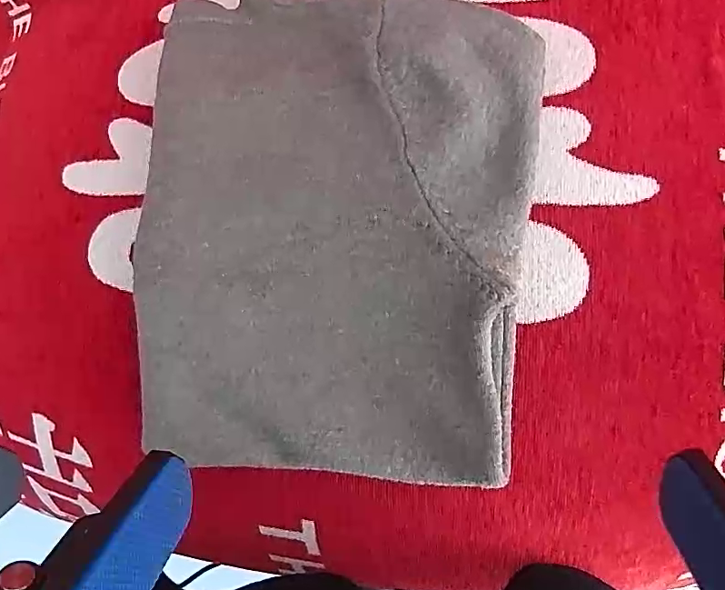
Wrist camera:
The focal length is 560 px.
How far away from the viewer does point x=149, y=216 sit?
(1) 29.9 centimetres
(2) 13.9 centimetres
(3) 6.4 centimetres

1

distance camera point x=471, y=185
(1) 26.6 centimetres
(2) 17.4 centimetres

1

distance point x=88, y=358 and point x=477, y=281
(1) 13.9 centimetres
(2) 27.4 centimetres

2

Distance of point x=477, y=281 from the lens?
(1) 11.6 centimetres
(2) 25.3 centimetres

2

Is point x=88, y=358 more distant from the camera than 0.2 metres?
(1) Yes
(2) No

1

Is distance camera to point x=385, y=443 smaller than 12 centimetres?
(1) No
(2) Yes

1

